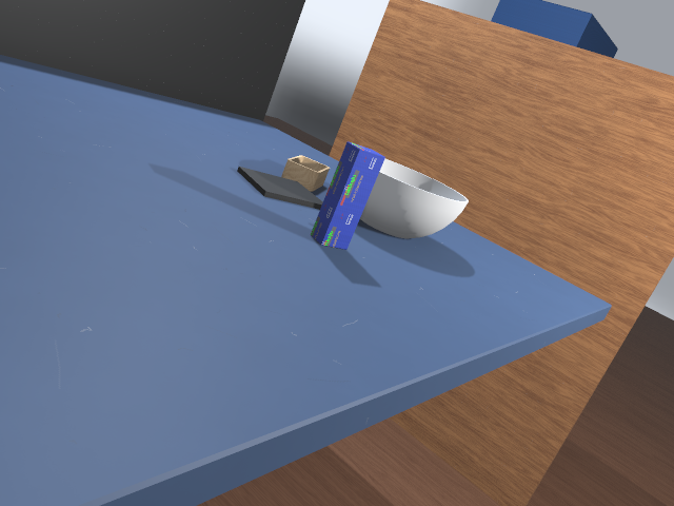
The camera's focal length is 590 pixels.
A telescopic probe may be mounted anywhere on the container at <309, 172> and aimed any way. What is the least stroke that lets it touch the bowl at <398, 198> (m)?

0.04

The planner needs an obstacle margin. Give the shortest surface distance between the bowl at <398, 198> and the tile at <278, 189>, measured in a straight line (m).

0.03

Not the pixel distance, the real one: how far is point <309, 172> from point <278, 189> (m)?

0.11

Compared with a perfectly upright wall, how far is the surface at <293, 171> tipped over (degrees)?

0

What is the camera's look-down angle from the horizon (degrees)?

16

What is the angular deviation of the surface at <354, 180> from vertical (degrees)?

0

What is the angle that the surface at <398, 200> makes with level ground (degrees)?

72

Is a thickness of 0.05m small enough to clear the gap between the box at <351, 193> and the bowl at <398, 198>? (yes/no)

yes

